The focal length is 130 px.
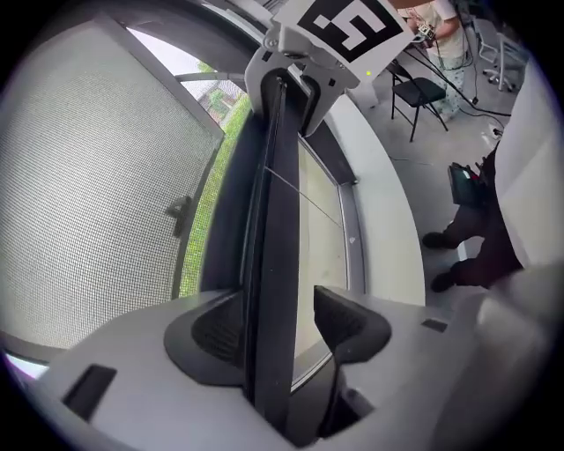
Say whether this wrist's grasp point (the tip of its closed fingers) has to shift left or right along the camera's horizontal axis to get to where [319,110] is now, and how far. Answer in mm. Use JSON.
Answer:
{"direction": "right", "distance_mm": 41}

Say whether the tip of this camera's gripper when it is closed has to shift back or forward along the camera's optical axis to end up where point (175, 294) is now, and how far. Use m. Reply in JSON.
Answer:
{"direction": "forward", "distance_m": 0.167}

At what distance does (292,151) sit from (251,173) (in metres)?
0.095

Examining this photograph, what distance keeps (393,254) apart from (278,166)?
2.408ft

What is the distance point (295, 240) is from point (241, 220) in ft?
0.299

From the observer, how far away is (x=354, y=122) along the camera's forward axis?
91.4 cm

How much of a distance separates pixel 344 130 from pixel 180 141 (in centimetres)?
121.0

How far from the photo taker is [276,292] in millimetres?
131

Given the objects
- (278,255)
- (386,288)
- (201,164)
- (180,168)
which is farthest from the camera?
(386,288)

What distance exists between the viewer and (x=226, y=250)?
0.099m

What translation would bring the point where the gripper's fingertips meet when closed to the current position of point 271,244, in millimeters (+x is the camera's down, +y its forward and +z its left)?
(-34, 16, 16)

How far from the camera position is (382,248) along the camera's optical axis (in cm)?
58.7

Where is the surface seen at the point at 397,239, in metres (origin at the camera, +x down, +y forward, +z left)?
(0.075, 0.552, -0.603)

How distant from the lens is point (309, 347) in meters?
0.552

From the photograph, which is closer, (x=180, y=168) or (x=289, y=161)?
(x=289, y=161)

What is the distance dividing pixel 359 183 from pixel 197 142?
35.25 inches

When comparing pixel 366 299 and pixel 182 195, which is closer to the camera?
pixel 366 299

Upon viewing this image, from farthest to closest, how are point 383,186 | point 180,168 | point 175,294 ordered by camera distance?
point 383,186
point 180,168
point 175,294

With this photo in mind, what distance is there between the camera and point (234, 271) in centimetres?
9.8

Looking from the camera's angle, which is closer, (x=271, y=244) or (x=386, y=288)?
(x=271, y=244)

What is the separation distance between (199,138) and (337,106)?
1.512m

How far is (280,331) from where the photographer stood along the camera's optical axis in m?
0.121

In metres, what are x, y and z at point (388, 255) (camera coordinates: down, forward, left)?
(0.160, 0.561, -0.548)

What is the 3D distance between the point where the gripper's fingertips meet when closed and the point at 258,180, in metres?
0.102

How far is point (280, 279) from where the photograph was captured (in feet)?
0.431

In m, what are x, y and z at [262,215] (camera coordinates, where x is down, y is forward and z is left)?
(-0.008, 0.117, 0.016)

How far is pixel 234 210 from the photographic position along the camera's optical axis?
109 millimetres
